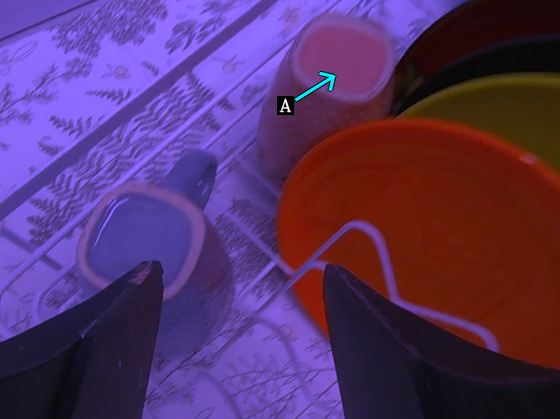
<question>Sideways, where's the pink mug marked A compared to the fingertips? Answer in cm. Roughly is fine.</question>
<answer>4 cm to the right</answer>
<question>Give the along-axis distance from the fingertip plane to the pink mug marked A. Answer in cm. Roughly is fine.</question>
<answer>9 cm</answer>
